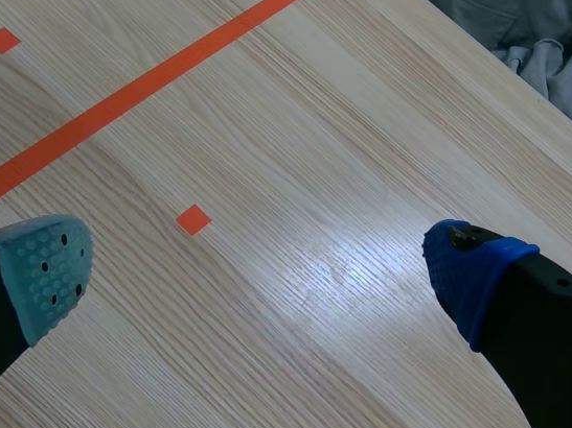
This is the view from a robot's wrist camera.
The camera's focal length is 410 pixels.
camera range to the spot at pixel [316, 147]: 379 mm
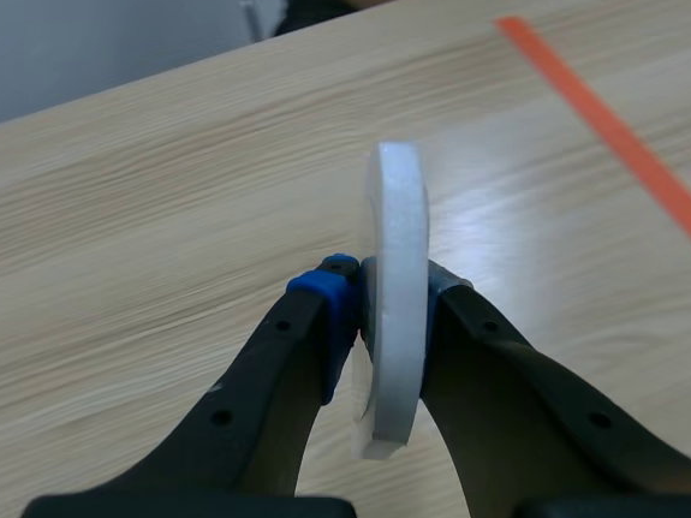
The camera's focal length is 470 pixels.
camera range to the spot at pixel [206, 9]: 863 mm
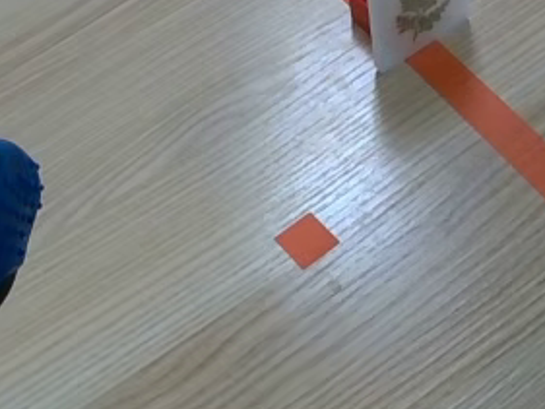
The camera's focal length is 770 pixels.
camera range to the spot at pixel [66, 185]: 364 mm
